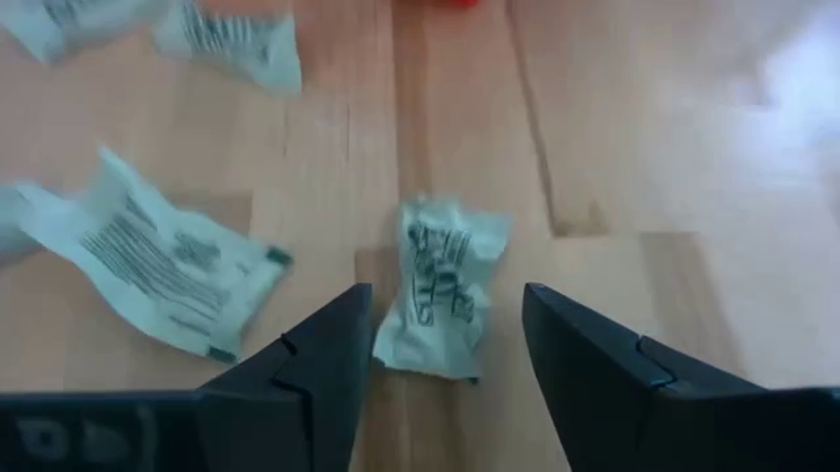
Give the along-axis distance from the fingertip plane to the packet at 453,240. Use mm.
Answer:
roughly 12mm
